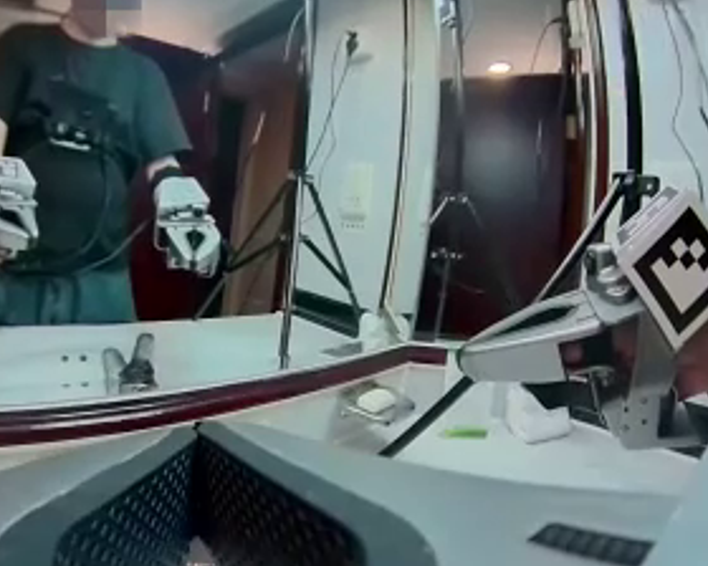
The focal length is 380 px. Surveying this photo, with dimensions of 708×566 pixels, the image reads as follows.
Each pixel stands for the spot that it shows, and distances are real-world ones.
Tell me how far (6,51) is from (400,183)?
40.87 inches

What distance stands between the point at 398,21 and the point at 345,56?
195mm

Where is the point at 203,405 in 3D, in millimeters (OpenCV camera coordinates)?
(-147, 132, 370)

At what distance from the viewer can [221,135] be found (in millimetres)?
1775

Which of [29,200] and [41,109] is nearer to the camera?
[29,200]

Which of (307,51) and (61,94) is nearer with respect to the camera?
(61,94)

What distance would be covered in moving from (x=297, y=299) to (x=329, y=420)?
745 millimetres

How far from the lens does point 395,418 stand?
21.13 inches

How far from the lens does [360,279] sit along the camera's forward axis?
1117 mm

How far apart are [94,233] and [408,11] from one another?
1.070 metres

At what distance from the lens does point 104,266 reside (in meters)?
0.775

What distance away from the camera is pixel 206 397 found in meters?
0.374

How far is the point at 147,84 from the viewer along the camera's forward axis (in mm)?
757

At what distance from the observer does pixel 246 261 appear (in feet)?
3.082

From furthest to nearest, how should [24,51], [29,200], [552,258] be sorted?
[552,258] > [24,51] > [29,200]

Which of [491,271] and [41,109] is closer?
[41,109]

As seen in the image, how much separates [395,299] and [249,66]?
154.1 centimetres

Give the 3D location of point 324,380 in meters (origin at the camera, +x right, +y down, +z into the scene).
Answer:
(-0.035, 0.132, 0.526)

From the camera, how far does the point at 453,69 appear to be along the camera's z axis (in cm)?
94.9

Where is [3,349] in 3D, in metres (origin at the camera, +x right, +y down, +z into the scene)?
(-0.655, 0.161, 0.531)

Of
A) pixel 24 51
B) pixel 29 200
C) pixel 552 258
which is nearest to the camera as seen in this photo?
pixel 29 200

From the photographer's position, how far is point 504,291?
965 mm

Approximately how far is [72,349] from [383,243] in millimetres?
826
